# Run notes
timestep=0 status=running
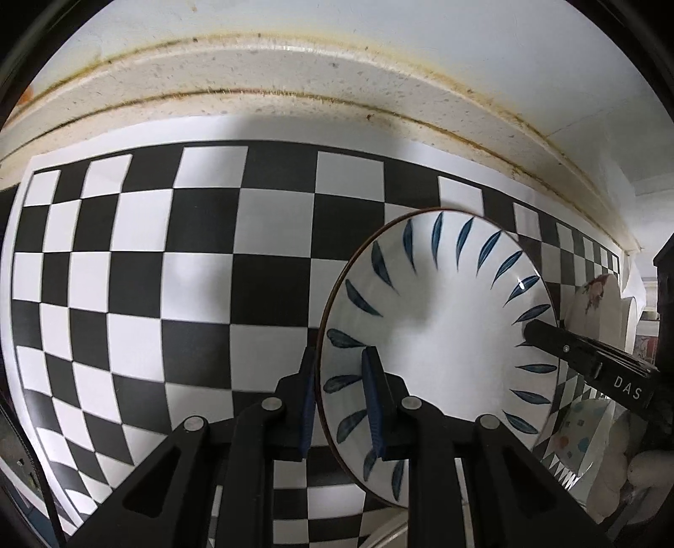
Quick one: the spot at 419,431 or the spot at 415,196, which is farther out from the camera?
the spot at 415,196
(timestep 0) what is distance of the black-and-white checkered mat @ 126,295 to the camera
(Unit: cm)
approximately 10.7 centimetres
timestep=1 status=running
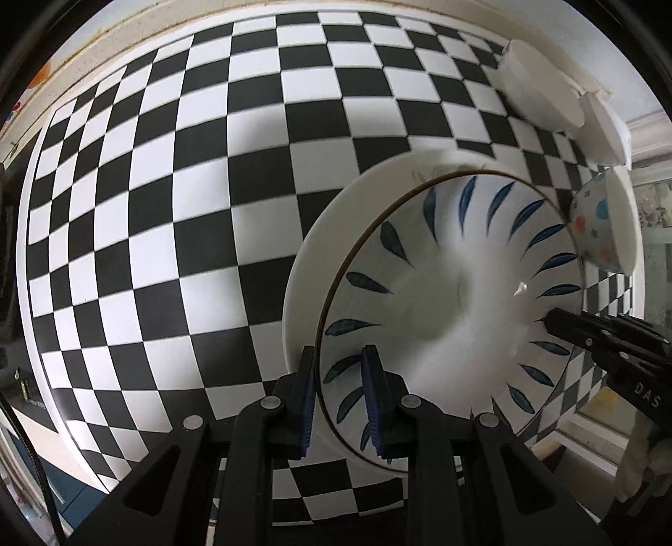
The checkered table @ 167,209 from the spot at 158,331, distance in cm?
approximately 8.2 centimetres
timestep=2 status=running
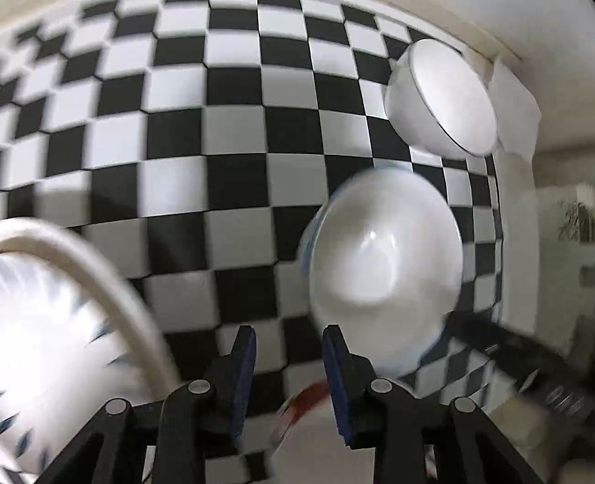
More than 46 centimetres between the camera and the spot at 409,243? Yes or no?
no
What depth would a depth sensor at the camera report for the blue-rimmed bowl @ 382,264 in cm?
approximately 20.8 centimetres
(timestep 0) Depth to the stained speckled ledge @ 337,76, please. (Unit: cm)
approximately 12.2 centimetres
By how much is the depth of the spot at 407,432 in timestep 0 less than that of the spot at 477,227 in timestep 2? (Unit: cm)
19.5 centimetres
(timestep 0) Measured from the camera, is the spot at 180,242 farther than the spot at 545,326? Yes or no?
no
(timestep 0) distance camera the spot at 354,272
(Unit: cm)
approximately 12.5 centimetres
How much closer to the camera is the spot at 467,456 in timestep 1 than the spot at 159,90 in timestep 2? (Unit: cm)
10.0 centimetres
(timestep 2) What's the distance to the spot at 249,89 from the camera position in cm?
approximately 18.3 centimetres
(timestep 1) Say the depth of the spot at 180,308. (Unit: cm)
approximately 14.1 centimetres
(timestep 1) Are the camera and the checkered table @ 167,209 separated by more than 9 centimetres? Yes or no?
yes
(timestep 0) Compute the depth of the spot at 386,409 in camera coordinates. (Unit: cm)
approximately 7.7 centimetres
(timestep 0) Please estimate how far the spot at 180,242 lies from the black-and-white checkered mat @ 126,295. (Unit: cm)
approximately 4.7 centimetres
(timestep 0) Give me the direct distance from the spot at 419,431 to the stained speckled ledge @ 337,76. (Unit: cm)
approximately 18.9 centimetres
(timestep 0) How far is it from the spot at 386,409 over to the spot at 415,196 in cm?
approximately 12.7 centimetres
